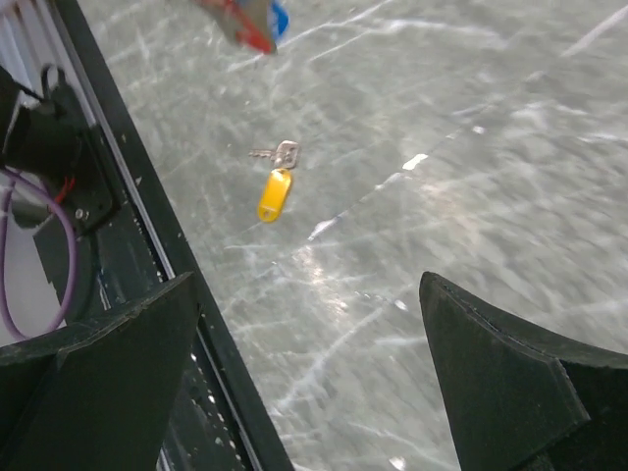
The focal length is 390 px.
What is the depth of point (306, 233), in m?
0.32
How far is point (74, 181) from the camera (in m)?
0.41
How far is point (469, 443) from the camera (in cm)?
10.2
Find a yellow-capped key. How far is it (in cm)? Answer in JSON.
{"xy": [280, 181], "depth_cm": 33.2}
